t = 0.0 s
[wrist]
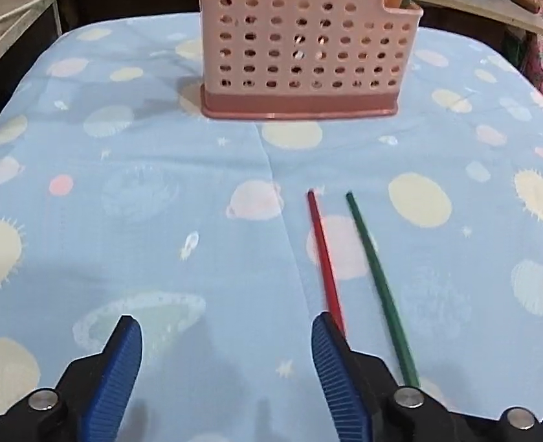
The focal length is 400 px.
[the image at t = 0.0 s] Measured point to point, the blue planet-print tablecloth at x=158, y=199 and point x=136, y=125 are 0.092 metres apart.
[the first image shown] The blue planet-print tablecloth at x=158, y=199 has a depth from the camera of 0.265 metres.
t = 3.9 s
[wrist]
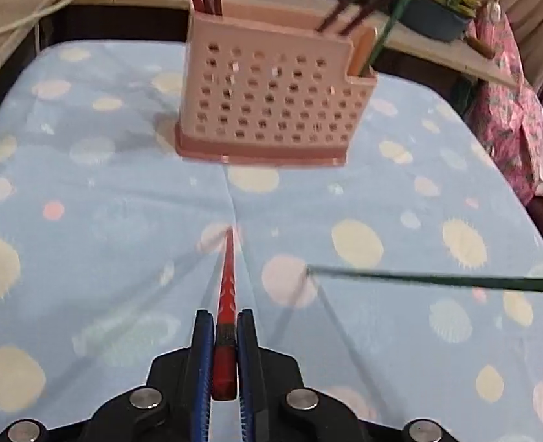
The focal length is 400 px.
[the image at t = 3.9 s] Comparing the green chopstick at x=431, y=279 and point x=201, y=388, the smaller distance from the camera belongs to point x=201, y=388.
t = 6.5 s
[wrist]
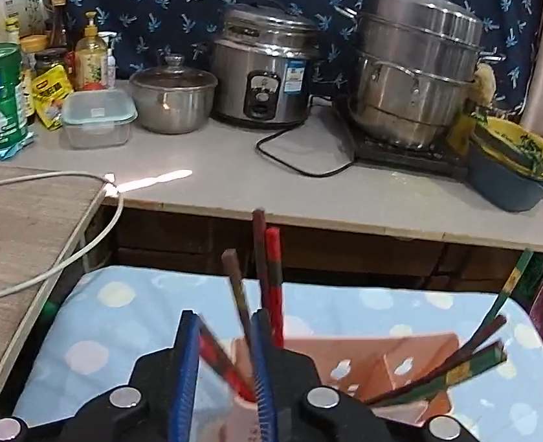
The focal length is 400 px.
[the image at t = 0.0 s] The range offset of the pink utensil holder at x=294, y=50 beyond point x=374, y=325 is 0.073 metres.
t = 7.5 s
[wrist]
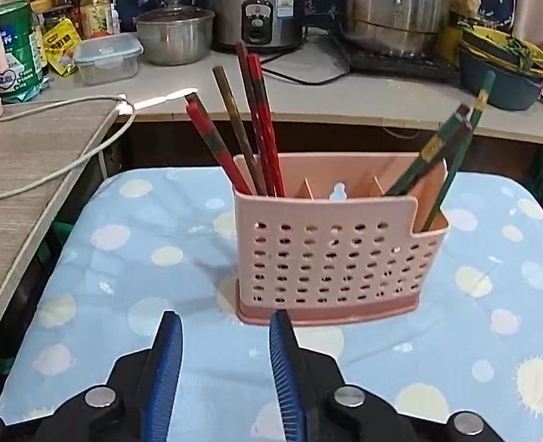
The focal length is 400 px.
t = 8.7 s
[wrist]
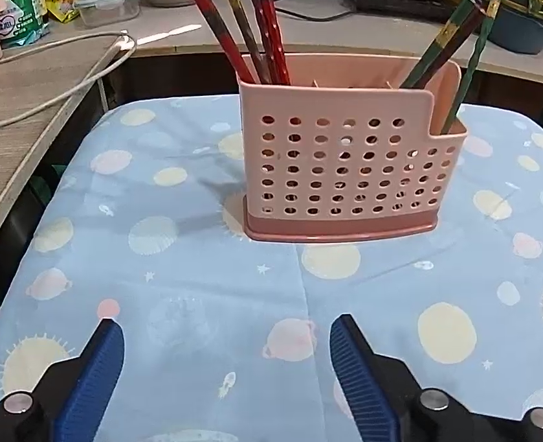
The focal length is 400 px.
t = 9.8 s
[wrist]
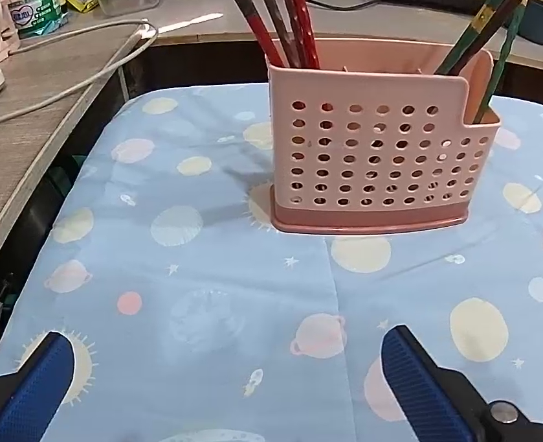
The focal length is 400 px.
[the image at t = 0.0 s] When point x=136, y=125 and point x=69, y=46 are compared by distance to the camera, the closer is point x=136, y=125.
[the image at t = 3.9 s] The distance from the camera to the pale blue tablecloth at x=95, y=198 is 0.317 metres.
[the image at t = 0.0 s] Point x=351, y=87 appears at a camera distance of 0.328 metres.
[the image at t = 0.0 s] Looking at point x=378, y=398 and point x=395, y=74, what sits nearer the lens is point x=378, y=398.
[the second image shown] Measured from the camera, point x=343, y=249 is 0.350 metres away.
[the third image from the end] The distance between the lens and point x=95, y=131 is 0.525 metres.
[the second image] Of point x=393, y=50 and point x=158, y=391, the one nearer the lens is point x=158, y=391.
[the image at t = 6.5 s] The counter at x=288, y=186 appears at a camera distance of 0.693 metres.
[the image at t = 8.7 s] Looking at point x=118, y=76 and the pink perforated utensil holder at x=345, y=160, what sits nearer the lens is the pink perforated utensil holder at x=345, y=160.
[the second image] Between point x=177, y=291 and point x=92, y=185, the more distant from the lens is point x=92, y=185.
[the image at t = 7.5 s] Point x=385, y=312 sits 0.376 metres from the camera.
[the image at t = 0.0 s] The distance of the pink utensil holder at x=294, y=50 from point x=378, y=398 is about 0.272 metres.
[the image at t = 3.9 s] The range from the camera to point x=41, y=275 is 0.257 metres.
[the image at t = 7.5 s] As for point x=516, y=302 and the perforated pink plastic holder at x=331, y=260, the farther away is point x=516, y=302.
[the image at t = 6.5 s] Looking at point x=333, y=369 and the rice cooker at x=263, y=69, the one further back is the rice cooker at x=263, y=69.
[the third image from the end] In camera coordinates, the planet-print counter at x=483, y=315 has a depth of 0.374 metres.
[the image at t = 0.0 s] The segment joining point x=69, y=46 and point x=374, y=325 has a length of 0.460 metres.
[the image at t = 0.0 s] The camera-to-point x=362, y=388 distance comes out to 0.083 metres.
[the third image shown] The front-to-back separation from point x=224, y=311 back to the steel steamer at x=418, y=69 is 0.225 metres.
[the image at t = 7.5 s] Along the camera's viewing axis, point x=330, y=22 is 1.117 metres out.
